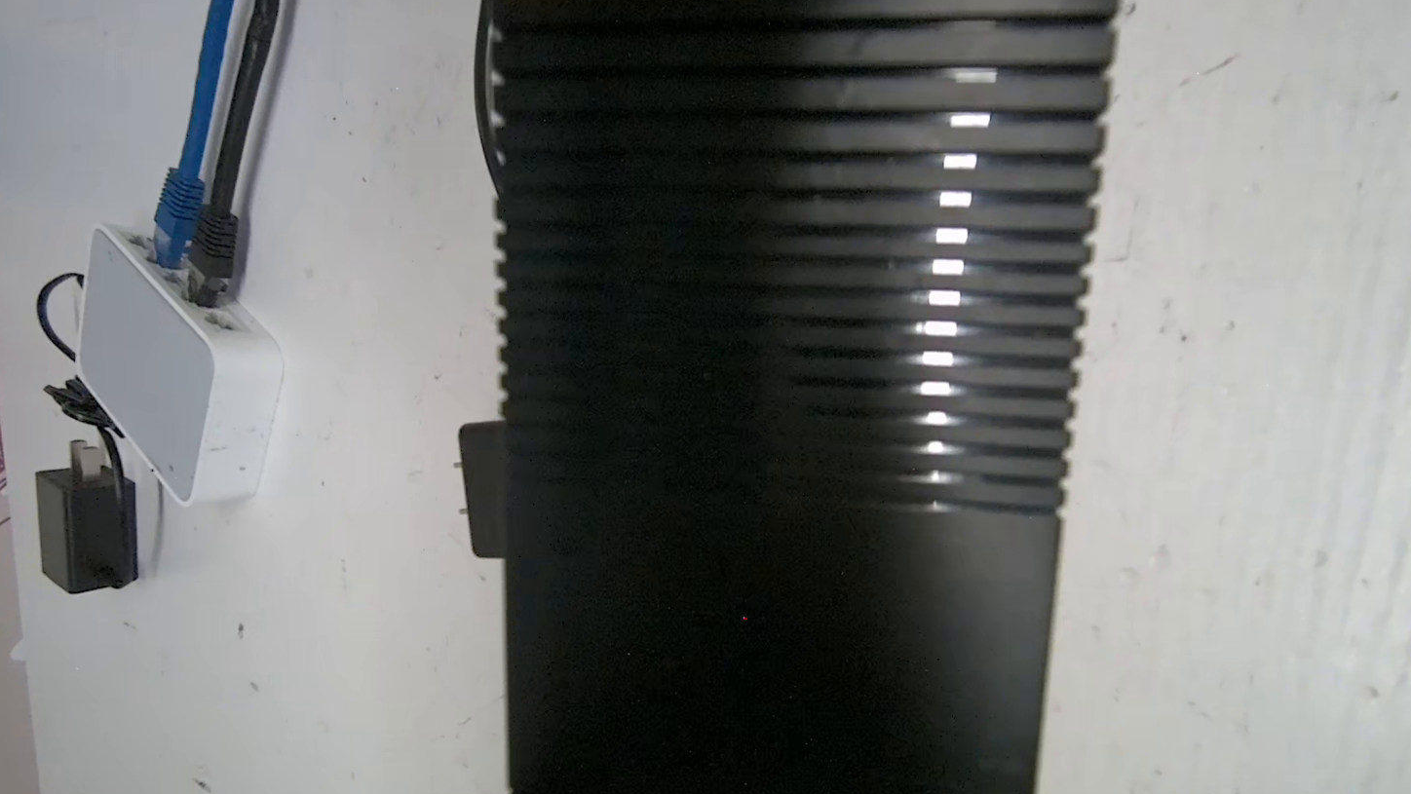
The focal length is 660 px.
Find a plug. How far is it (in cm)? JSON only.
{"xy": [83, 495], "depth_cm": 30.5}
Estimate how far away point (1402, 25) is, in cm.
10.4
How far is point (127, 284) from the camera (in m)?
0.257
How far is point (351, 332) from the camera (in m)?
0.232
